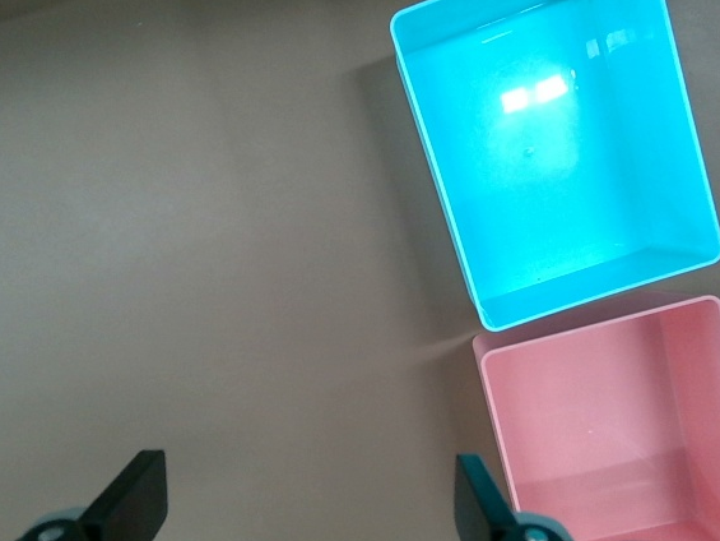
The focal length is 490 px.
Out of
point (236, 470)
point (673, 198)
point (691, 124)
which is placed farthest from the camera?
point (236, 470)

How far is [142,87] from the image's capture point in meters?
0.572

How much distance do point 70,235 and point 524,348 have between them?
1.857 feet

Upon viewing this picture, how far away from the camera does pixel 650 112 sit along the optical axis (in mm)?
509

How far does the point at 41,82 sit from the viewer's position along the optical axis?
22.64 inches

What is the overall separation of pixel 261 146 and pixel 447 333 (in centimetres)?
31.1

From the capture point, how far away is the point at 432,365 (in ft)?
1.947

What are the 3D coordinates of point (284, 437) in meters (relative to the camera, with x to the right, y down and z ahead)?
(-0.094, 0.207, 0.606)

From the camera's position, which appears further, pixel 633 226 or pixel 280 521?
pixel 280 521

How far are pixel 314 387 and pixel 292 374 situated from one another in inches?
1.21

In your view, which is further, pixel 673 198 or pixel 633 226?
pixel 633 226

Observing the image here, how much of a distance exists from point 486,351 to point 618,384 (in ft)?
0.641

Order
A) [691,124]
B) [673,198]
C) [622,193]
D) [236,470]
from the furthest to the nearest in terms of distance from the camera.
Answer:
[236,470] → [622,193] → [673,198] → [691,124]

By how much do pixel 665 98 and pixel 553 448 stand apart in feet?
1.325

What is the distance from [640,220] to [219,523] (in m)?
0.633

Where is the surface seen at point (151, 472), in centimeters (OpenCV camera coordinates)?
(-5.9, 5.7, 13.5)

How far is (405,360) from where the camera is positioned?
1.947ft

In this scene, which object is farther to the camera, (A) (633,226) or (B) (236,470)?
(B) (236,470)

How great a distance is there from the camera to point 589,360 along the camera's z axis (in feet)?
1.931

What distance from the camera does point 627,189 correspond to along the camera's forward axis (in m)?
0.569

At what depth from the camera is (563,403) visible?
0.594m

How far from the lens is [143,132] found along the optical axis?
57.7cm

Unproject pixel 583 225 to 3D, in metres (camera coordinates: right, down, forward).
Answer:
(0.257, -0.052, 0.576)
